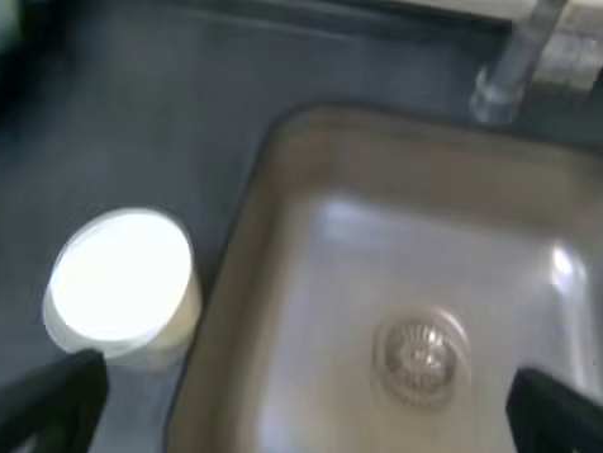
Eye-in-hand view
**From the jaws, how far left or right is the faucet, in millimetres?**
right by 218

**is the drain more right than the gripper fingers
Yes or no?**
Yes

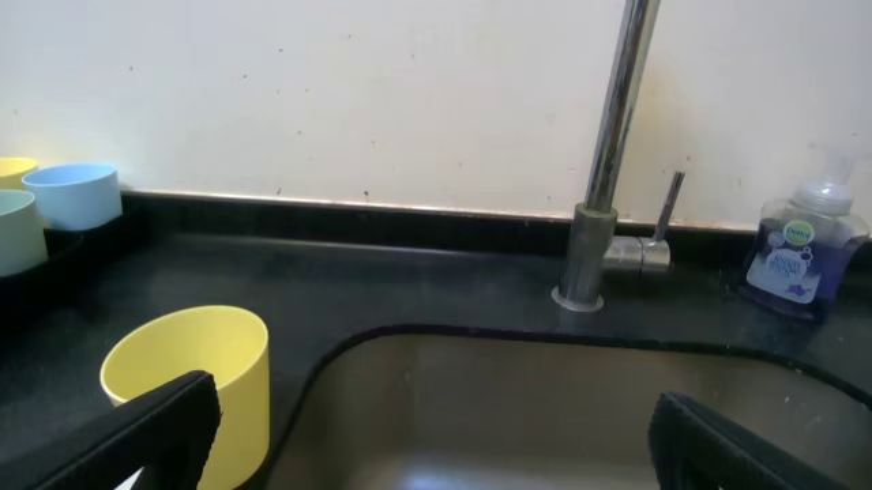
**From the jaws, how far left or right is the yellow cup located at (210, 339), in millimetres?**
left by 136

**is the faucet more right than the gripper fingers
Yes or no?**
Yes

